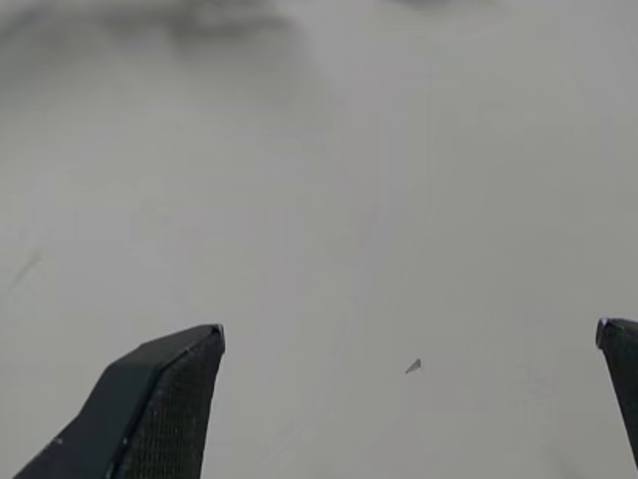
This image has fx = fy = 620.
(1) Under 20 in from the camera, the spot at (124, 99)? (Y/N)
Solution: Y
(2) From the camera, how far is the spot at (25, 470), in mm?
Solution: 63 mm
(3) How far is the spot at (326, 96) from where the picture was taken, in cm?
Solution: 30 cm
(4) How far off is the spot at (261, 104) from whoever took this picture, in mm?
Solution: 299 mm
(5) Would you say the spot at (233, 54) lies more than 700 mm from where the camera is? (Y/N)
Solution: N
